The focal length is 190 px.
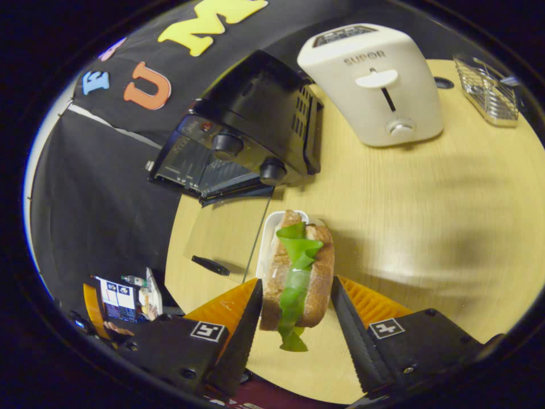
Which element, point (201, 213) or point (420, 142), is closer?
point (420, 142)

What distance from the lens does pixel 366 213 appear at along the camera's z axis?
0.207m

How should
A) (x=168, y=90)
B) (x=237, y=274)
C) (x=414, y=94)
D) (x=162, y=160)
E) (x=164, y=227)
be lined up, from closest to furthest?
(x=414, y=94) → (x=162, y=160) → (x=237, y=274) → (x=168, y=90) → (x=164, y=227)

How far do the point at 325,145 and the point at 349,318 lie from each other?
28.9 cm

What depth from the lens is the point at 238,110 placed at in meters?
0.174

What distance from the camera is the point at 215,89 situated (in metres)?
0.155

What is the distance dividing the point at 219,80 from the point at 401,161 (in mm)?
252

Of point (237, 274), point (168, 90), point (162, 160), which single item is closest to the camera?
point (162, 160)

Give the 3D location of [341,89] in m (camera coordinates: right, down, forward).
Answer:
(0.065, -0.131, 0.139)

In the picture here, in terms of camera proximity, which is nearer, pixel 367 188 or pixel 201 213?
pixel 367 188

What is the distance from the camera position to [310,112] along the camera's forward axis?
0.908 ft

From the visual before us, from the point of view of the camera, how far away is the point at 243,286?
0.121 meters

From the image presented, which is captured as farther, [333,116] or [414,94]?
[333,116]

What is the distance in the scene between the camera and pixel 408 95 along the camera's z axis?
0.110 meters

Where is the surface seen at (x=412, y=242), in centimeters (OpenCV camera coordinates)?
(15.2, 4.7, 15.4)

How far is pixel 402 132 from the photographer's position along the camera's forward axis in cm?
15.9

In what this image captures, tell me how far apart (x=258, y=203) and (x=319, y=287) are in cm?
27.3

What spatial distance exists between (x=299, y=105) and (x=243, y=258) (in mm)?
323

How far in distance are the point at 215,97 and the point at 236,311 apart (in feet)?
0.691

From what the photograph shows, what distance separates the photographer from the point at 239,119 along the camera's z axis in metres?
0.174

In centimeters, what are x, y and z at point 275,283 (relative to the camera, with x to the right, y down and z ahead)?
(0.1, 5.8, 11.0)

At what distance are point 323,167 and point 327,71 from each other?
17.8cm

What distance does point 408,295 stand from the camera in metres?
0.132
